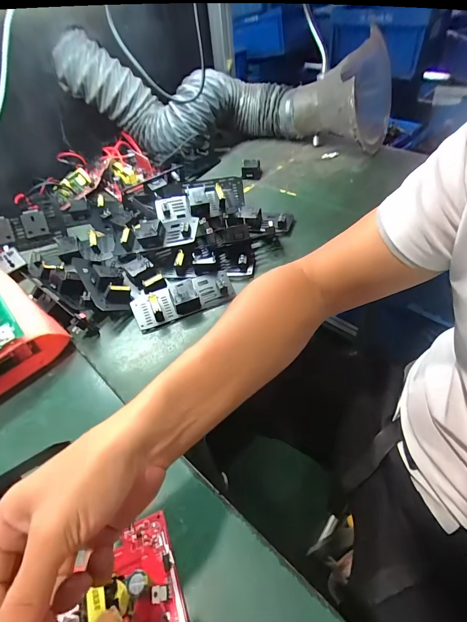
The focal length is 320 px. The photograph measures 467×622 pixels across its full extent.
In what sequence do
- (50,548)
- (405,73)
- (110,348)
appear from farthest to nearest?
1. (405,73)
2. (110,348)
3. (50,548)

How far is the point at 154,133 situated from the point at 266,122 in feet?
0.859

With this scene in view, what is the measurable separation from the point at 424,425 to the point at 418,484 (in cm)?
7.5

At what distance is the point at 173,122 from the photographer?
67.8cm

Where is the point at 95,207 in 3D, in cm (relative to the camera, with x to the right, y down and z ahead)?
(-27.5, -20.6, 64.3)

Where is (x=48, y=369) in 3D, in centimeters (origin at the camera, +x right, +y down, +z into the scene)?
(-23.4, 7.4, 41.0)

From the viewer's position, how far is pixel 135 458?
0.198 meters

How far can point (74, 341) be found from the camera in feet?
1.431

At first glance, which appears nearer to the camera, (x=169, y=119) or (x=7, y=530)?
(x=7, y=530)

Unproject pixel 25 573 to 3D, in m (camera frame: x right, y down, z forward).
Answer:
(-0.103, 0.129, 0.159)

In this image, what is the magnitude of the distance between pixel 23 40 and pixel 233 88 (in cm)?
39.7

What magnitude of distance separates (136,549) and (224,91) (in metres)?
0.808

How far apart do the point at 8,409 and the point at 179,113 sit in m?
0.611

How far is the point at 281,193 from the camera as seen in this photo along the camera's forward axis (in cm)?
63.6

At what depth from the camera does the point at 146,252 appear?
0.502 m

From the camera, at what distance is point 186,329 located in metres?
0.433

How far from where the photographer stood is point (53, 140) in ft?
2.444

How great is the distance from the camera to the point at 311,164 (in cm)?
70.4

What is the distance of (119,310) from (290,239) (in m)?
0.296

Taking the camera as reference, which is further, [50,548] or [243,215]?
[243,215]

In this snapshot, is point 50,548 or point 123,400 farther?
point 123,400

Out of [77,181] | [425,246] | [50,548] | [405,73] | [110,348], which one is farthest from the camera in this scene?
[405,73]

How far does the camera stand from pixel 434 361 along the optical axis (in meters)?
0.408
